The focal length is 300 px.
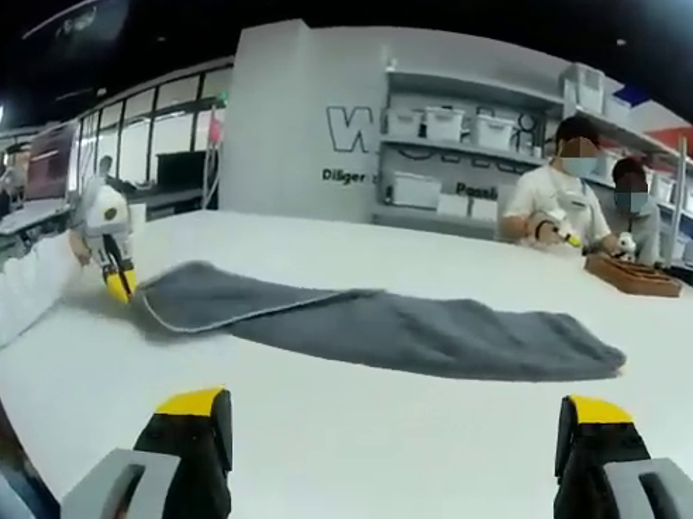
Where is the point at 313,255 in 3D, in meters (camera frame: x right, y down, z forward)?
(-0.080, -0.010, 0.714)

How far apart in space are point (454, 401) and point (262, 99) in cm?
320.1

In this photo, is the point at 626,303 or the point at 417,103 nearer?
the point at 626,303

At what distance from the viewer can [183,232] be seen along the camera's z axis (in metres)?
0.875

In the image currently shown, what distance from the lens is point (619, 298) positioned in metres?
0.521

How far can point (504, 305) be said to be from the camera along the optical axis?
48.2 centimetres

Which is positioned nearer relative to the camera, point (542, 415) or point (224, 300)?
point (542, 415)

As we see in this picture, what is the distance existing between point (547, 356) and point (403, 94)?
108.85 inches

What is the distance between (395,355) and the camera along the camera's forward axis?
1.048 ft

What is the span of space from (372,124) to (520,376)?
279.0 centimetres

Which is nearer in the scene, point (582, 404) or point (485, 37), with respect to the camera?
point (582, 404)

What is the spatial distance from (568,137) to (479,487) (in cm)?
141.6

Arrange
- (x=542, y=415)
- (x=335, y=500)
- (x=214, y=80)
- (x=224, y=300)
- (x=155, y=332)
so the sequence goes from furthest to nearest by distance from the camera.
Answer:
(x=214, y=80)
(x=224, y=300)
(x=155, y=332)
(x=542, y=415)
(x=335, y=500)

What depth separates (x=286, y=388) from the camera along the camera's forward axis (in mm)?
267

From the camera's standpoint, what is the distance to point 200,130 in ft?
11.578

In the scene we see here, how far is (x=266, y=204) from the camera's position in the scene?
118.93 inches

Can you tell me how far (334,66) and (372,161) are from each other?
1091 millimetres

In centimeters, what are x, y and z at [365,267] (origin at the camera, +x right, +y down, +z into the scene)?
(4.1, 1.8, 64.6)

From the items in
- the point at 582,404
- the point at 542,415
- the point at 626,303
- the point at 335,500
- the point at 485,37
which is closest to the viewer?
the point at 582,404

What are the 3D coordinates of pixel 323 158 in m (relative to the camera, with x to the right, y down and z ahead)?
(-0.246, -1.000, 2.834)

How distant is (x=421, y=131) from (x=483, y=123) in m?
0.519

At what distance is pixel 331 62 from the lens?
2.541 m

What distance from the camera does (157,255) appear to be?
630 millimetres
